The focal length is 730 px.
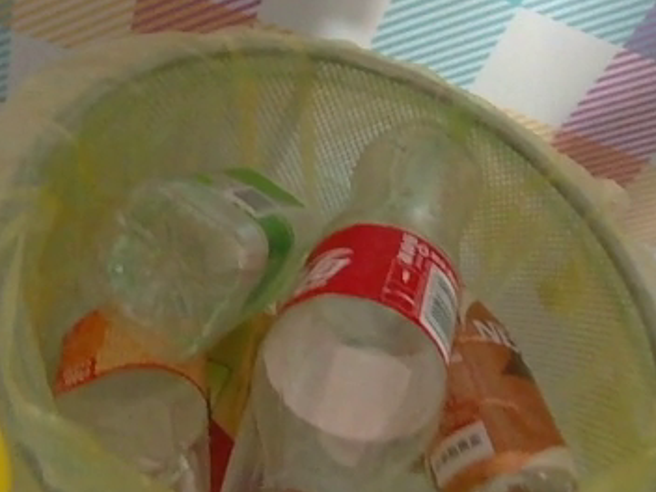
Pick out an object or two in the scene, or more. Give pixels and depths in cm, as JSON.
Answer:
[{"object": "green-labelled bottle", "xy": [194, 252], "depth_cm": 26.8}, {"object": "red-labelled bottle", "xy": [373, 314], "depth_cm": 23.3}, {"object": "orange-labelled bottle", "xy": [505, 425], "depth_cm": 28.3}]

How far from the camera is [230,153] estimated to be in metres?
0.37

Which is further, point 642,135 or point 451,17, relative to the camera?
point 642,135

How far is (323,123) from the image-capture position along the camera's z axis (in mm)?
372

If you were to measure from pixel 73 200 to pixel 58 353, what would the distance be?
0.06 metres

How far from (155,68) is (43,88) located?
49mm

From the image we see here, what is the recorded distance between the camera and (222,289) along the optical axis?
10.42 inches

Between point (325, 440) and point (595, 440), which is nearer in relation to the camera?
point (325, 440)

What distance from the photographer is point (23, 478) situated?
195 millimetres

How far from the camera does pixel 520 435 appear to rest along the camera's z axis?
281 millimetres

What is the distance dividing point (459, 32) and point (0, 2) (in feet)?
1.14

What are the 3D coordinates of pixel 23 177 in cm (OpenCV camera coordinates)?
(-9.8, -2.2, 23.9)

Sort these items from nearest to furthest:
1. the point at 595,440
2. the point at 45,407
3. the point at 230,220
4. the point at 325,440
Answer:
1. the point at 45,407
2. the point at 325,440
3. the point at 230,220
4. the point at 595,440

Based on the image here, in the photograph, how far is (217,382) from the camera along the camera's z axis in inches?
11.84

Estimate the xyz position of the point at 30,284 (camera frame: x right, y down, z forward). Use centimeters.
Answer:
(-9.3, 1.1, 23.6)

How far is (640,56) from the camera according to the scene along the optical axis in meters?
0.53

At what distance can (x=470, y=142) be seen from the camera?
0.37 meters

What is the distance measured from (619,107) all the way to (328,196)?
297 millimetres
